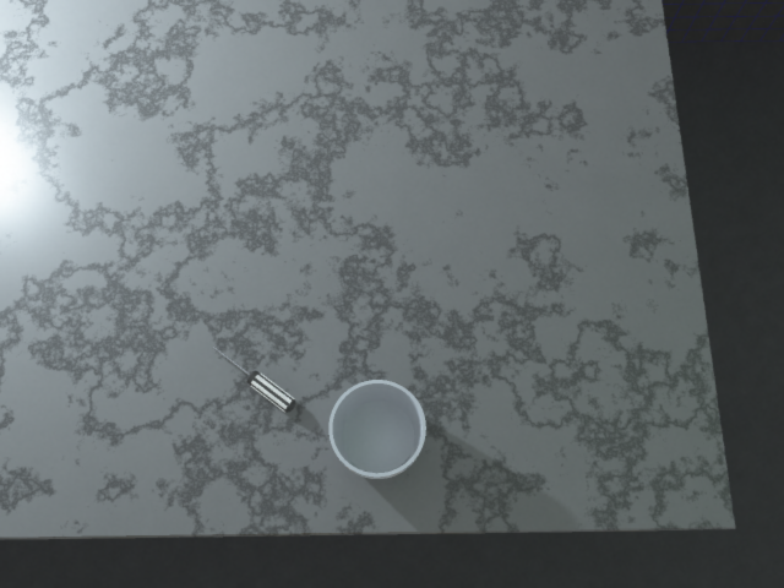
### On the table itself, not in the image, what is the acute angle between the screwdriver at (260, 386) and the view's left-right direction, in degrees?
37 degrees

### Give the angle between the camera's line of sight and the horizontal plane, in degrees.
71 degrees

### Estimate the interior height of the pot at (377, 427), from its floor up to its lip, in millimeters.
72 millimeters

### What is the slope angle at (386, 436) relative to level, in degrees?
0 degrees

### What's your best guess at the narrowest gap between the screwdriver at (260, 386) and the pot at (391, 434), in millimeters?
63 millimeters

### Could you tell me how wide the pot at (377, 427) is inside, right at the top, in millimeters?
112 millimeters

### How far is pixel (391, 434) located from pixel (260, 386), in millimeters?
186 millimeters

